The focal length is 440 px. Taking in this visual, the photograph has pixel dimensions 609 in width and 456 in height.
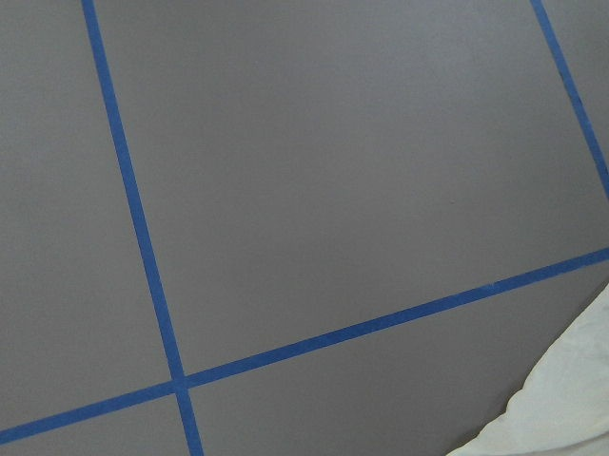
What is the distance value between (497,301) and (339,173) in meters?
0.171

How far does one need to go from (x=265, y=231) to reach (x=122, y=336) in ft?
0.461

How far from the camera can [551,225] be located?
15.08 inches

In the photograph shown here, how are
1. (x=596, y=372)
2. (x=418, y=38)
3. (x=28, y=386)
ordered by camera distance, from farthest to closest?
(x=418, y=38) → (x=596, y=372) → (x=28, y=386)

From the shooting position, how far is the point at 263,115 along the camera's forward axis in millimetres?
383

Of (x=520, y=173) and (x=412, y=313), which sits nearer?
(x=412, y=313)

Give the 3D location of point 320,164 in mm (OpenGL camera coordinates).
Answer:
(13, 56, -379)

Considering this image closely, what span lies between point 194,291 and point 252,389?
9.0 cm

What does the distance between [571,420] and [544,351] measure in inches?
2.18

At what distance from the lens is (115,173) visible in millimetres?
368

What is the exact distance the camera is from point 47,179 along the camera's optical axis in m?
0.363

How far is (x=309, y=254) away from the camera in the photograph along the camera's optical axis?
0.367m

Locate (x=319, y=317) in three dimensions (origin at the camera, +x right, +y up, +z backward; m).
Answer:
(0.012, -0.071, -0.360)

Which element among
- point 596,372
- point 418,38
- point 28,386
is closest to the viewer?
point 28,386

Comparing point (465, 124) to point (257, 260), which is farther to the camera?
point (465, 124)

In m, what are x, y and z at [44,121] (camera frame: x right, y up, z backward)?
(-0.219, 0.092, -0.370)

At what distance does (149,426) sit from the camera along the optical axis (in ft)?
1.117

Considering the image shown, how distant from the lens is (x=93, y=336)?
348 millimetres

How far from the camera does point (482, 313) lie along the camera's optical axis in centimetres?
36.8

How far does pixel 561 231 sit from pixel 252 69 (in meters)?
0.304

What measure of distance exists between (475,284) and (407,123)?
150 mm

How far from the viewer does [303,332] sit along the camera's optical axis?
35.7 centimetres
